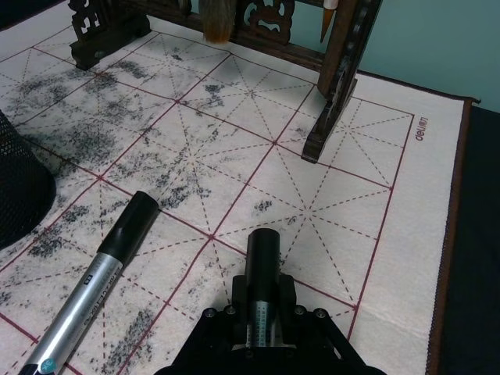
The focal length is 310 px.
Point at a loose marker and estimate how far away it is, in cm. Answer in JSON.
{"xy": [101, 277], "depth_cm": 17.2}
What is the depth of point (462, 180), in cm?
23.7
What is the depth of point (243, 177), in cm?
23.5
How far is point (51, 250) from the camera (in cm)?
19.5
